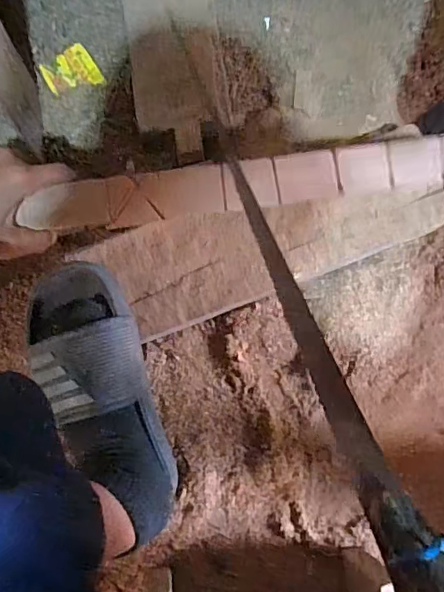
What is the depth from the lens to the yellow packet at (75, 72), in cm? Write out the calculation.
Opposite edges: (47, 88), (94, 60)
Real span across the view: about 6.4 cm
Apparent span = sqrt((94 - 47)^2 + (88 - 60)^2) = 55 px
Focal length: about 530 px
Distance from the camera = focal length * real span / apparent span = 530 * 6.4 / 55 = 61.7 cm
